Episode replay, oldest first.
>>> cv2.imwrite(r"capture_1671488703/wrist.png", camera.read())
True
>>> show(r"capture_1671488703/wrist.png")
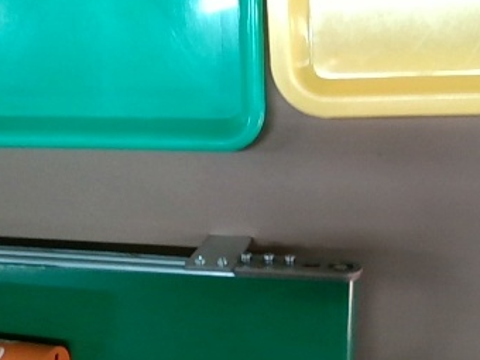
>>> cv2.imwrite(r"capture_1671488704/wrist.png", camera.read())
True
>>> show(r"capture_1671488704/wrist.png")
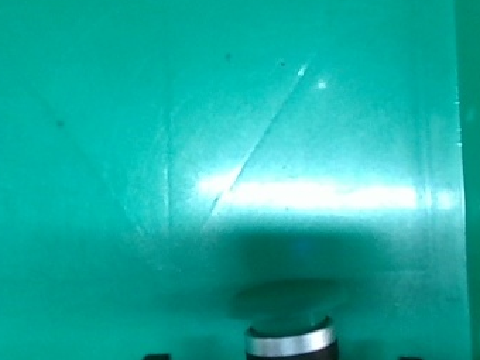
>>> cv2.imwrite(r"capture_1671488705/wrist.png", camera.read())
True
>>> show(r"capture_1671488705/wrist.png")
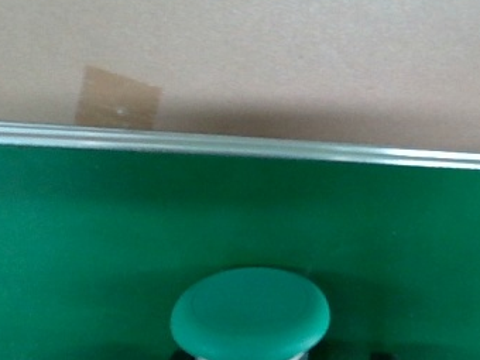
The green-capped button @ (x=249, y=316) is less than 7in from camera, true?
yes
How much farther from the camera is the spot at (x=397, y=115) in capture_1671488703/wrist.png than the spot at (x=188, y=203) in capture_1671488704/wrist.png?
6.0in
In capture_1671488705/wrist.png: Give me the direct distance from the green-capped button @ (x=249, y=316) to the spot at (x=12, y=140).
3.0in
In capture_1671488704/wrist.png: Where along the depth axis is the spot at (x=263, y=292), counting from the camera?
7.7in
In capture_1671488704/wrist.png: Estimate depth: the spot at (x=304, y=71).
7.9in
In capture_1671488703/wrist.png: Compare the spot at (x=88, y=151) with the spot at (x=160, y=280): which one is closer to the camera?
the spot at (x=160, y=280)
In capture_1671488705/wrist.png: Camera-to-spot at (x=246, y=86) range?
8.2in
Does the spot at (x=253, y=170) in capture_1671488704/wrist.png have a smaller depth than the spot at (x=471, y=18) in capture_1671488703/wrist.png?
yes
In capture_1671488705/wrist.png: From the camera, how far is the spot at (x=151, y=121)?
8.5in
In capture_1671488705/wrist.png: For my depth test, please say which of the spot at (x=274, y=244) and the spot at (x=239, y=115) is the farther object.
the spot at (x=239, y=115)
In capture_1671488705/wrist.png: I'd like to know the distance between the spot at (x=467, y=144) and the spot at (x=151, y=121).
4.8in
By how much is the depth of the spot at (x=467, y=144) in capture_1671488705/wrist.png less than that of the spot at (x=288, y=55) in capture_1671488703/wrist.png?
6.2in
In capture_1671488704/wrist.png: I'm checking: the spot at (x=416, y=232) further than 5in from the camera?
yes
